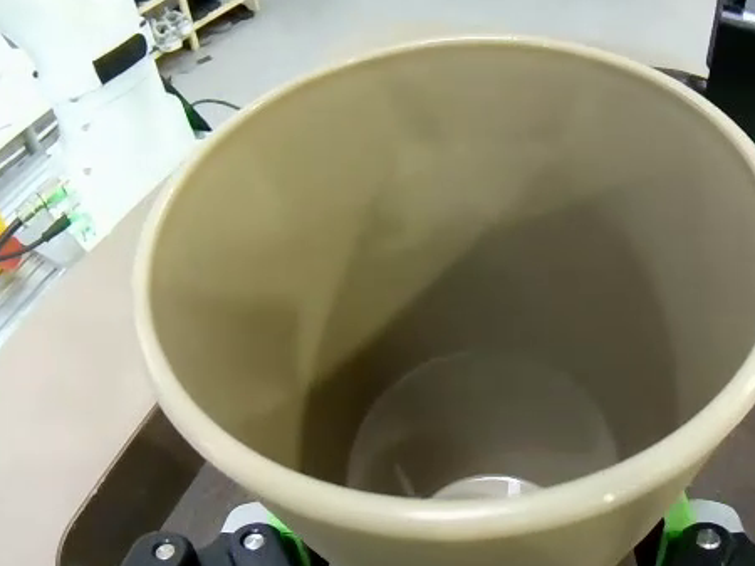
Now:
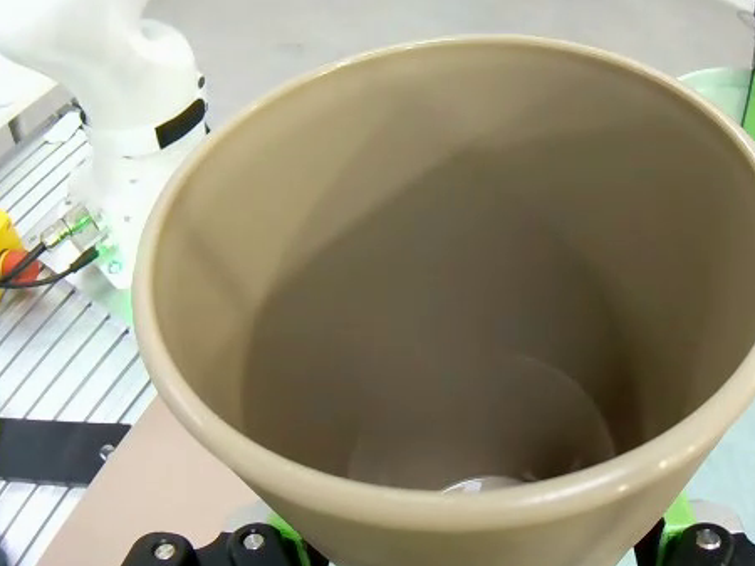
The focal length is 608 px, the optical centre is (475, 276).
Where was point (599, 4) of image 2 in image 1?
[638, 6]
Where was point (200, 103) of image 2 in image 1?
[140, 38]
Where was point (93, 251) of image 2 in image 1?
[65, 219]
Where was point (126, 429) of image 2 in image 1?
hidden
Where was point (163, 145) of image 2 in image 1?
[104, 80]
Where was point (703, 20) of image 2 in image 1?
hidden
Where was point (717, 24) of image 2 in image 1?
out of view
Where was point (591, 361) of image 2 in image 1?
moved
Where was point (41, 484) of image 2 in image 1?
out of view
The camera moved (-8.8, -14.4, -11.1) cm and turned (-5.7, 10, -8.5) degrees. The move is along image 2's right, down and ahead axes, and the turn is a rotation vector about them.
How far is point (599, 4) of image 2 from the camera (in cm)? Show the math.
In image 1: (638, 6)
Lens distortion: too large to triangulate
Estimated depth ~ 282.7 cm
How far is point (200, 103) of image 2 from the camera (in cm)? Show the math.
In image 1: (140, 38)
Lens distortion: too large to triangulate
Estimated depth ~ 48.5 cm
